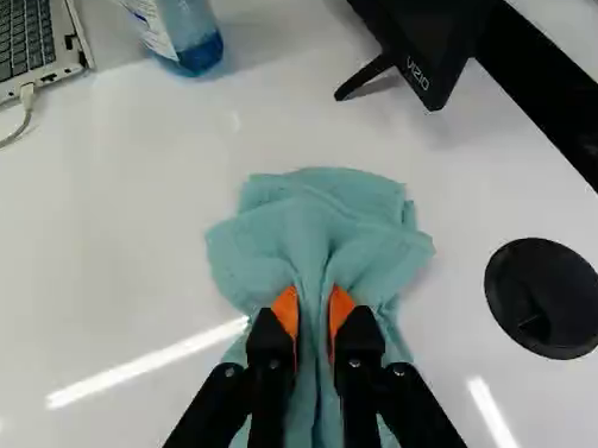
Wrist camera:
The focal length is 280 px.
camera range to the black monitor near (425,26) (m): 0.201
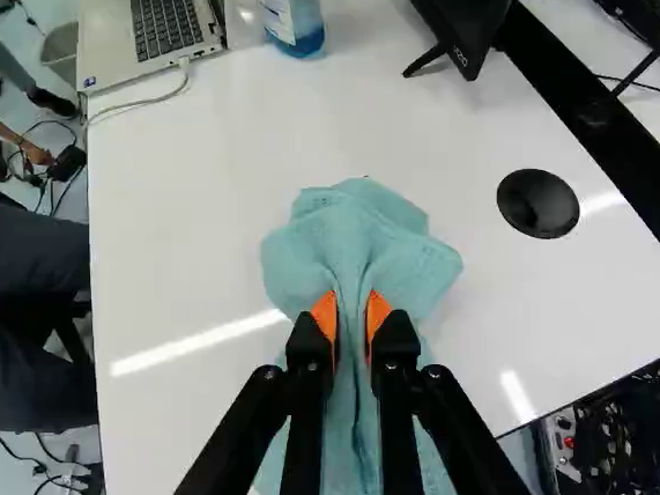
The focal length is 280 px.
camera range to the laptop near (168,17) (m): 0.458
